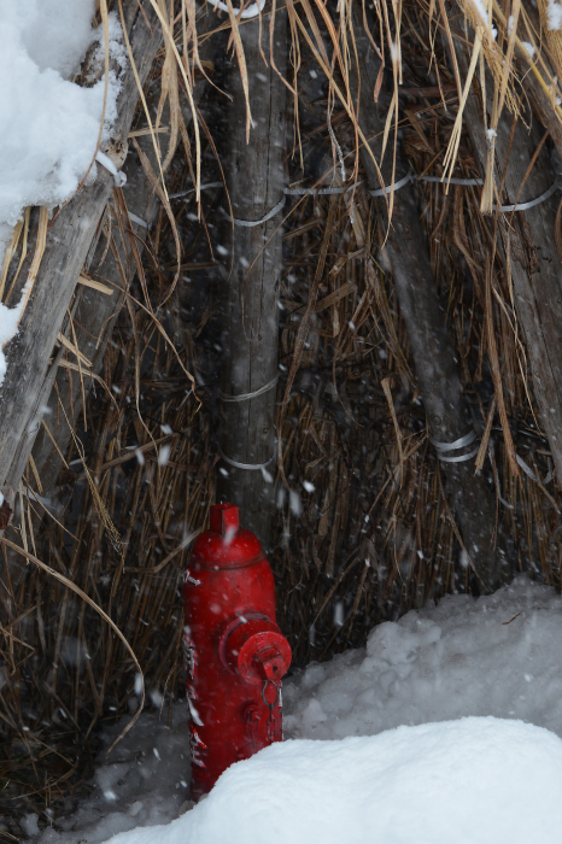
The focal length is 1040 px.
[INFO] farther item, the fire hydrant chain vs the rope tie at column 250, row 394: the rope tie
